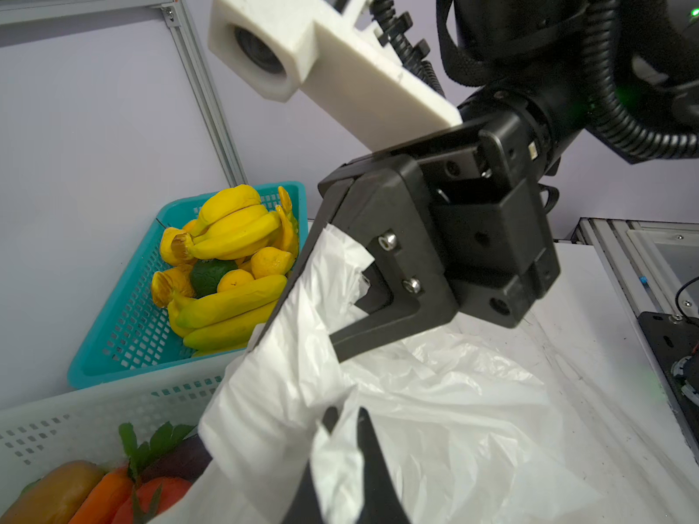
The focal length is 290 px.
Q: depth of the spot at 171,254
1) 0.459 m
2) 0.099 m
3) 0.990 m
4) 0.213 m
A: 1)
Q: How distant is the spot at 441,104 from the spot at 170,395?
1) 0.341 m
2) 0.167 m
3) 0.082 m
4) 0.040 m
A: 1)
Q: quick check: the spot at 66,402 or the spot at 391,301 closer to cam?
1) the spot at 391,301
2) the spot at 66,402
A: 1)
Q: I'd like to know which is nearer the camera: the spot at 441,104 or the spot at 275,249.
1) the spot at 275,249
2) the spot at 441,104
A: 2)
Q: What's the length of the vector from the spot at 275,249 to the spot at 171,254?
1) 0.353 m
2) 1.622 m
3) 0.756 m
4) 0.165 m
A: 4)
Q: Tell me how far into the scene the spot at 323,489 sits, measured from the camera.
1) 0.008 m
2) 0.032 m
3) 0.064 m
4) 0.016 m
A: 3)
Q: How far apart, point to point, are the spot at 391,301 and the spot at 66,402?
1) 1.155 m
2) 0.346 m
3) 0.189 m
4) 0.632 m
A: 2)
Q: From the camera, how far is the spot at 170,395?
1) 0.178 m
2) 0.300 m
A: 2)
